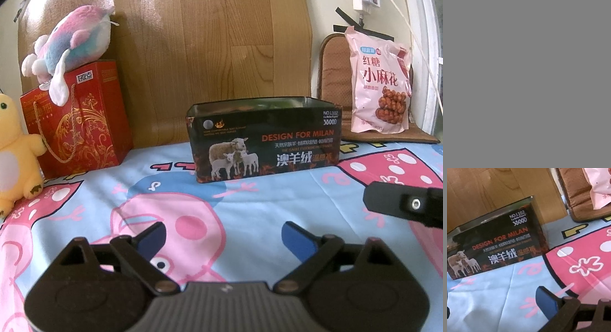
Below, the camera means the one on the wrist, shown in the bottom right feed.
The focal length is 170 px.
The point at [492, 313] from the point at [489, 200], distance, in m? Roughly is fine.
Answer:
0.35 metres.
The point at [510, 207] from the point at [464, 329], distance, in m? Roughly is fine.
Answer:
0.28 metres.
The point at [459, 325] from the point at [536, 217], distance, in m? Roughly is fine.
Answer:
0.19 metres.
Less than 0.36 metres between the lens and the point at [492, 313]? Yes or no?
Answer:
Yes.
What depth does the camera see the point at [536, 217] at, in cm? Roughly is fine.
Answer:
27 centimetres.
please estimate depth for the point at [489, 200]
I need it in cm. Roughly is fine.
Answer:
46 centimetres.
